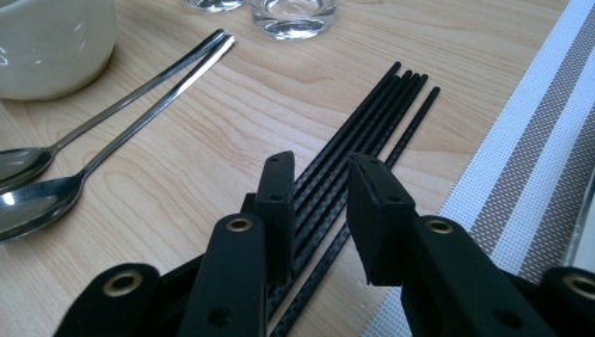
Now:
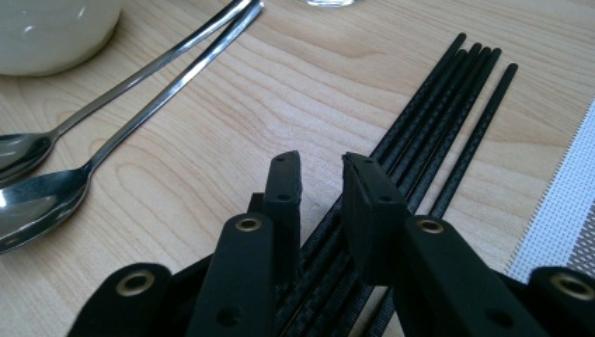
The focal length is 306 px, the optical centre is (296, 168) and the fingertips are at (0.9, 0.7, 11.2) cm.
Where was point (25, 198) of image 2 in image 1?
[29, 199]
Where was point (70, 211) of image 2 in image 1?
[65, 209]
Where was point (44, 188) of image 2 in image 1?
[44, 192]
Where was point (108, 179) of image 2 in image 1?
[98, 184]
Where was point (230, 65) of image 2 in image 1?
[204, 90]
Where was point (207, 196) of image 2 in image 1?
[178, 198]
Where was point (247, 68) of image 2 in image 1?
[218, 92]
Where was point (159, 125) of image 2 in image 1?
[142, 140]
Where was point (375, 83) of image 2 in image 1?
[323, 104]
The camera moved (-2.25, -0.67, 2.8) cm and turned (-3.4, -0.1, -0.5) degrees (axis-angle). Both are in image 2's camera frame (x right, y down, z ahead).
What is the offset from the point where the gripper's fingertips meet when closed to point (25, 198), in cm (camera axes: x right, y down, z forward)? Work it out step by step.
In image 1: (29, 199)
Lens distortion: small
With the camera's turn undone = (29, 199) rotated by (3.4, 0.1, 0.5) degrees = (31, 178)
Shift in y = 178 − 198 = -20 px
Pixels from centre = 178 − 168 = 10 px
Depth = (focal length × move down − pixels from centre × move ahead) ÷ shift = (306 × (-0.67) − 10 × 2.8) ÷ (-20) = (-205.02 − 28) ÷ (-20) = -233.02 ÷ (-20) = 11.7 cm
Right of the camera = (x − centre x) × depth ÷ focal length = (25 − 296) × 11.7 ÷ 306 = -10.4 cm
Down from the camera = (y − centre y) × depth ÷ focal length = (198 − 168) × 11.7 ÷ 306 = 1.1 cm
From the fingertips = (right, down, depth) − fingertips = (-10.4, 1.1, 11.7) − (0.9, 0.7, 11.2) = (-11.3, 0.4, 0.5) cm
Between the fingers? no
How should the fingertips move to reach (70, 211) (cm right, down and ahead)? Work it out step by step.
In image 1: (65, 209)
Lens distortion: small
With the camera's turn undone = (65, 209) rotated by (3.4, 0.1, 0.5) degrees = (67, 189)
Shift in y = 189 − 211 = -22 px
Pixels from centre = 189 − 168 = 21 px
Depth = (focal length × move down − pixels from centre × move ahead) ÷ shift = (306 × (-0.67) − 21 × 2.8) ÷ (-22) = (-205.02 − 58.8) ÷ (-22) = -263.82 ÷ (-22) = 12.0 cm
Right of the camera = (x − centre x) × depth ÷ focal length = (70 − 296) × 12.0 ÷ 306 = -8.9 cm
Down from the camera = (y − centre y) × depth ÷ focal length = (211 − 168) × 12.0 ÷ 306 = 1.7 cm
From the fingertips = (right, down, depth) − fingertips = (-8.9, 1.7, 12.0) − (0.9, 0.7, 11.2) = (-9.8, 1.0, 0.8) cm
Between the fingers? no
